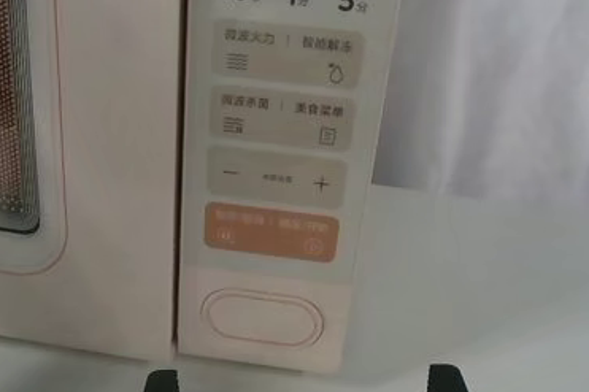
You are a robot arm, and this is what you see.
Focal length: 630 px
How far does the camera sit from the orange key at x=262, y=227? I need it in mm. The orange key at x=262, y=227 sits about 275 mm away.
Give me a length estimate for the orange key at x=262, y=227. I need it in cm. I'd guess 5.9 cm.
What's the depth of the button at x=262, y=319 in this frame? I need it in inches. The camera is 11.6 in from the button at x=262, y=319.
